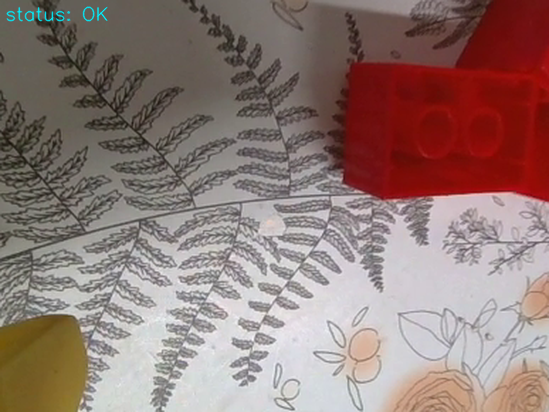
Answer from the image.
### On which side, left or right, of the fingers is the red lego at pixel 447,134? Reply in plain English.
I'm going with right.

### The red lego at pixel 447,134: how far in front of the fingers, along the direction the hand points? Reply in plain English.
2.1 inches along the approach axis.

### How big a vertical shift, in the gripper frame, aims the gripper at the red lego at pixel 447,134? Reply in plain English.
I'd say 0.5 inches up.

